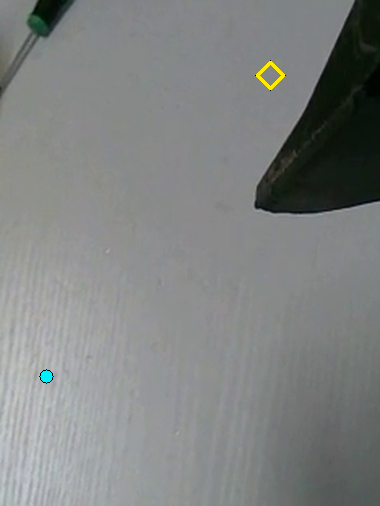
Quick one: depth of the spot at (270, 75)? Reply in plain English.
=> The z-distance from the camera to the spot at (270, 75) is 13.7 in.
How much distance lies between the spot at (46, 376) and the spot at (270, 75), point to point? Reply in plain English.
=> Measured in 3D, the distance from the spot at (46, 376) to the spot at (270, 75) is 7.5 in.
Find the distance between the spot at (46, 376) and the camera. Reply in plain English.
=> The photo places the spot at (46, 376) at a depth of 10.9 in.
